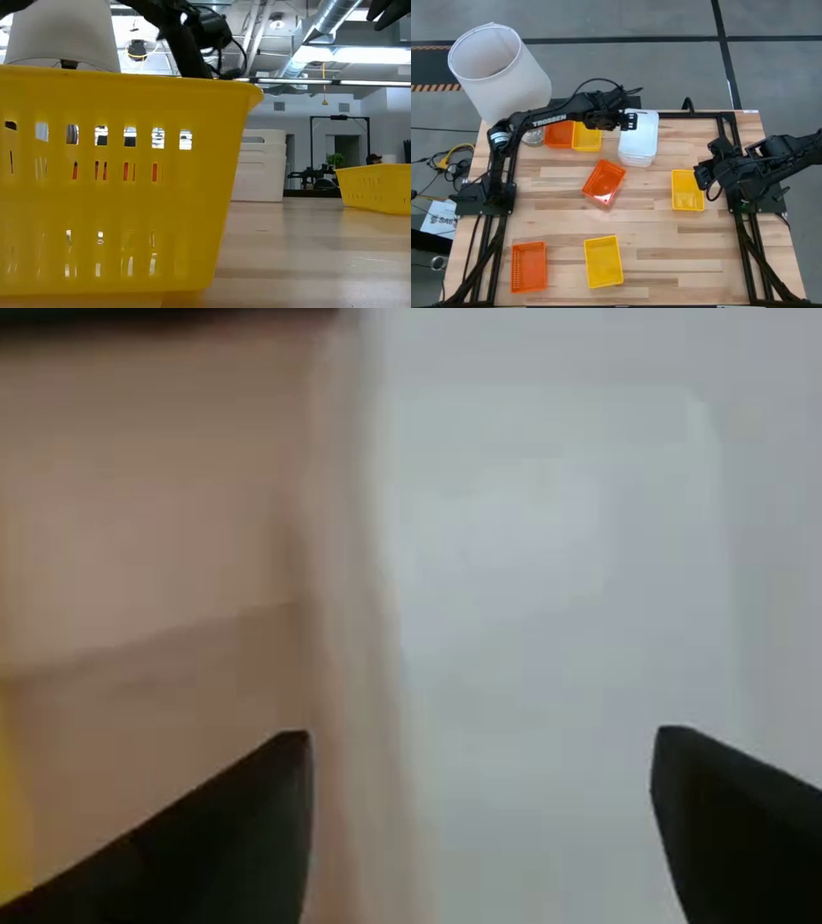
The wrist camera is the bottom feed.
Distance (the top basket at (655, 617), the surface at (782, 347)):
12.7cm
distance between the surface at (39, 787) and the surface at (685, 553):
23.1cm
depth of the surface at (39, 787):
23.5cm
